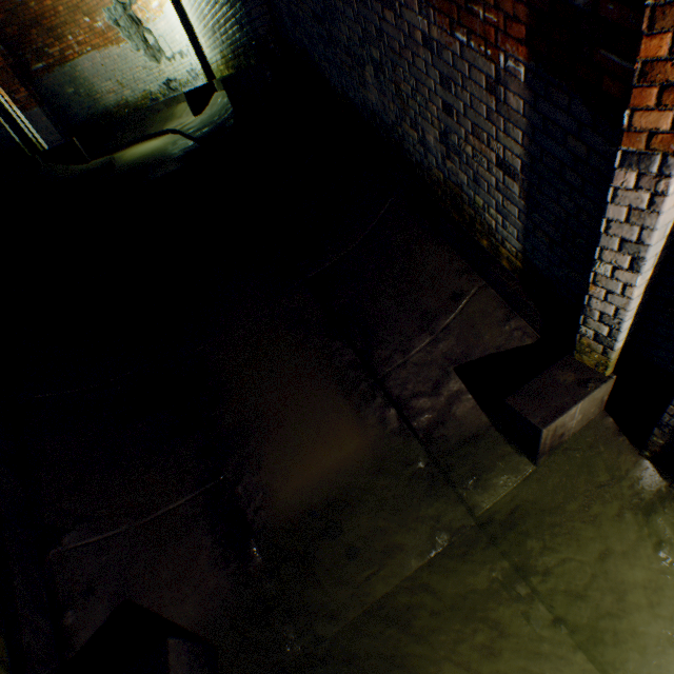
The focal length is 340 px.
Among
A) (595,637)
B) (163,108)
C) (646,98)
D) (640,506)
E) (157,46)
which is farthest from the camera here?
(163,108)

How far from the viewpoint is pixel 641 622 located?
2.08 m

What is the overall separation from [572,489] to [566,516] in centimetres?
22

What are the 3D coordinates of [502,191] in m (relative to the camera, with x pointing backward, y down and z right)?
(-2.68, -1.16, 1.32)

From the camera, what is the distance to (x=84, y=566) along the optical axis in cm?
257

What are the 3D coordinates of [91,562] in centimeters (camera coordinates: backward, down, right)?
(-260, 174, -190)

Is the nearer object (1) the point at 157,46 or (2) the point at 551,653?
(2) the point at 551,653

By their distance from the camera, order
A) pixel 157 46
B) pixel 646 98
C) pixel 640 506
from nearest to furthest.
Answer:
pixel 646 98
pixel 640 506
pixel 157 46

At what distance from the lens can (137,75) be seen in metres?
10.5

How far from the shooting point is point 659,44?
134cm

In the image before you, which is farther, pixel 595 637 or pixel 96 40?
pixel 96 40

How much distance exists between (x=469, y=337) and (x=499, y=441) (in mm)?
970

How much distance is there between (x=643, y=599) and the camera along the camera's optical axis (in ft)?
7.01

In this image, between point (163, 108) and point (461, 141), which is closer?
point (461, 141)

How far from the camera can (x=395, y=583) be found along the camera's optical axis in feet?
8.87

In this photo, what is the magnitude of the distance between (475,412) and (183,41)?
445 inches

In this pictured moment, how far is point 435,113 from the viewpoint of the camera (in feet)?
9.38

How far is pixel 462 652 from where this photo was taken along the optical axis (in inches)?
91.4

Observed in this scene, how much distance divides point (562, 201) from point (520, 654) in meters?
3.04

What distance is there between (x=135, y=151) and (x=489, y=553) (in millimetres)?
11213

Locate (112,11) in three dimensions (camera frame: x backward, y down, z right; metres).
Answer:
(-9.34, -9.04, -6.23)

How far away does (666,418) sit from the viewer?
2.13m

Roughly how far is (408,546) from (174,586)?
1.88 metres
